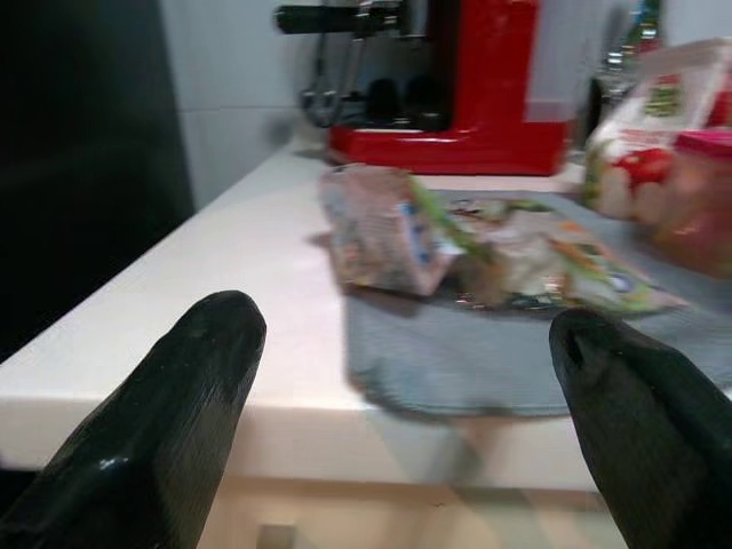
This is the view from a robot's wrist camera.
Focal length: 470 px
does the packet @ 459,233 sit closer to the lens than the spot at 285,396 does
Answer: no
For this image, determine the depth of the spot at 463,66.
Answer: 44 centimeters from the camera.
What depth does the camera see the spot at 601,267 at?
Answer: It's roughly 20 centimeters from the lens.
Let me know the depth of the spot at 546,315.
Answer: 19 centimeters from the camera.
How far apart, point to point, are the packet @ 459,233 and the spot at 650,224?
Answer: My estimate is 19 centimeters.
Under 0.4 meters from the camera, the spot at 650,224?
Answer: yes
